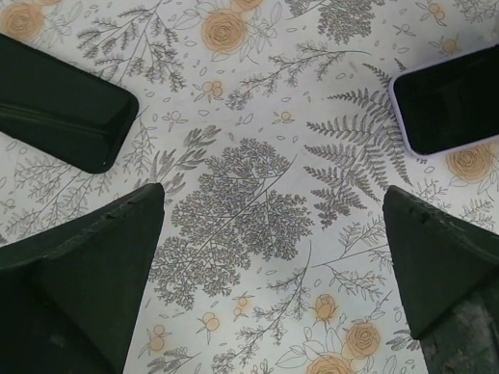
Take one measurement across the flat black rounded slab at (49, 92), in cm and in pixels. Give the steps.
Real span ≈ 7.5 cm
Edges: (26, 143), (64, 62)
Apparent span = √((64 - 26)² + (143 - 62)²) = 89 px
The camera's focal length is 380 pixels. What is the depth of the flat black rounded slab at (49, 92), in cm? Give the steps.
Depth = focal length × real span / apparent span = 380 × 7.5 / 89 = 32.0 cm
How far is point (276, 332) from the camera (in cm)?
30.4
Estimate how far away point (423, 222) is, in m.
0.109
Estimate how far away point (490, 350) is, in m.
0.075
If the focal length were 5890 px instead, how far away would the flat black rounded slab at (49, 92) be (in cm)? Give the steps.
Depth = focal length × real span / apparent span = 5890 × 7.5 / 89 = 496.3 cm
